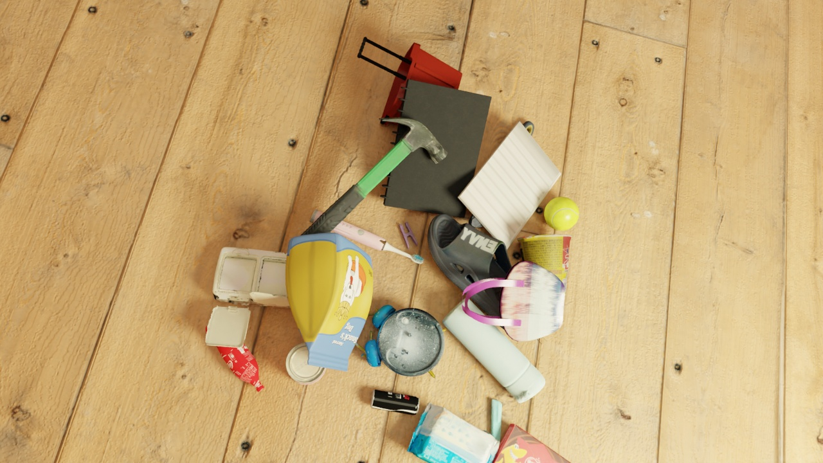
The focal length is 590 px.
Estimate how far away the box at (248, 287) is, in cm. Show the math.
Edges: (240, 248), (240, 347)
Actual size ≈ 16.6 cm
Size in pixels = 347 − 248 = 99 px
Depth = focal length × actual size ÷ size in pixels = 590 × 16.6 ÷ 99 = 98.9 cm
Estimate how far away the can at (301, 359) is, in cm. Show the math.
Edges: (291, 349), (316, 382)
Actual size ≈ 7.0 cm
Size in pixels = √((316 − 291)² + (382 − 349)²) = 41 px
Depth = focal length × actual size ÷ size in pixels = 590 × 7.0 ÷ 41 = 100.7 cm
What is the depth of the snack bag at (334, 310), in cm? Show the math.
Edges: (329, 232), (329, 369)
Actual size ≈ 22.5 cm
Size in pixels = 369 − 232 = 137 px
Depth = focal length × actual size ÷ size in pixels = 590 × 22.5 ÷ 137 = 96.9 cm
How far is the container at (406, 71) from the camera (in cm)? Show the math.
Edges: (363, 38), (458, 88)
Actual size ≈ 20.5 cm
Size in pixels = √((458 − 363)² + (88 − 38)²) = 107 px
Depth = focal length × actual size ÷ size in pixels = 590 × 20.5 ÷ 107 = 113.0 cm
